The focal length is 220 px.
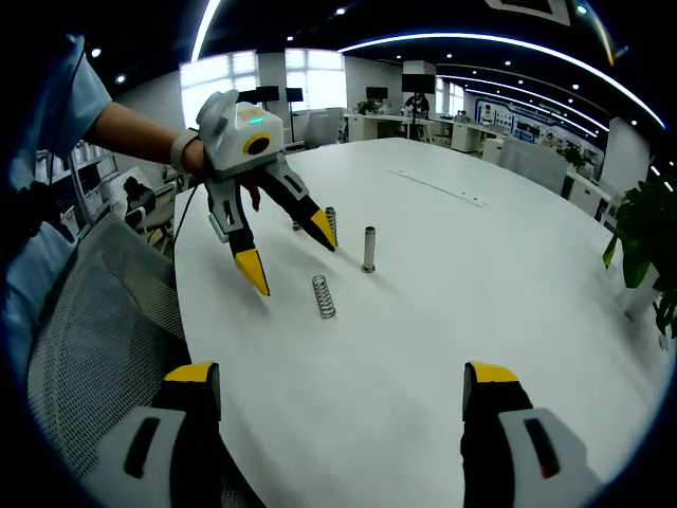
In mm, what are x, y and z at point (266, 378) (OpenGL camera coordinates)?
(-70, -107, -174)

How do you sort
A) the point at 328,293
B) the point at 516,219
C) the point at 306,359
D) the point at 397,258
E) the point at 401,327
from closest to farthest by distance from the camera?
the point at 306,359, the point at 401,327, the point at 328,293, the point at 397,258, the point at 516,219

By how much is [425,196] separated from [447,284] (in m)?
0.28

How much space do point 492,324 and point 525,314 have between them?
0.199 feet

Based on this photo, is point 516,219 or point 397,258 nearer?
point 397,258

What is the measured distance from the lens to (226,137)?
0.14 metres

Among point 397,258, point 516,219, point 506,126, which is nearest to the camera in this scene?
point 397,258

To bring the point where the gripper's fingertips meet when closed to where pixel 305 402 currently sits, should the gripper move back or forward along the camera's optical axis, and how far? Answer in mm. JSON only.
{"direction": "forward", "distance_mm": 32}

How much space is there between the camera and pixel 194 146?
18.8 centimetres

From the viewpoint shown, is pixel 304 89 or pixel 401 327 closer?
pixel 401 327

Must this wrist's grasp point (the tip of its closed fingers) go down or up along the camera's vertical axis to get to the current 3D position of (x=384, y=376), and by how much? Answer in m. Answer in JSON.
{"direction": "down", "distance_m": 0.040}

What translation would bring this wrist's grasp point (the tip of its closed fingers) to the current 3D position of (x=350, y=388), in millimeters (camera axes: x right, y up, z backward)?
(3, -48, -42)

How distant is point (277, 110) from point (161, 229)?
3.77 metres

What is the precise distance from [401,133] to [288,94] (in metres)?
2.56

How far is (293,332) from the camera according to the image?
0.21 m

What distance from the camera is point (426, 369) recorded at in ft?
0.57

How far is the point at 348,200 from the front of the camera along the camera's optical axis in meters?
0.45

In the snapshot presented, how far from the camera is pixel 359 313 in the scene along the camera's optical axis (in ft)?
0.76

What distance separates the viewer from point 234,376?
0.568 feet

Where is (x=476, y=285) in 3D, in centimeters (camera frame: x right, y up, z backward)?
(17.4, -3.2, -25.0)

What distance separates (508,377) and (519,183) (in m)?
0.87

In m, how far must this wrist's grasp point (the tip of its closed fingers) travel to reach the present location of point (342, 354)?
0.07

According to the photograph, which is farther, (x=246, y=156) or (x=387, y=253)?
(x=387, y=253)

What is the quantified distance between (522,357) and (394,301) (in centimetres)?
16.7

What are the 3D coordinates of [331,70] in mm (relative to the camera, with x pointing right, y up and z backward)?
(-269, 4597, -3883)

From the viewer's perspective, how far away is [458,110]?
524.9cm

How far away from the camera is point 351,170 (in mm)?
610
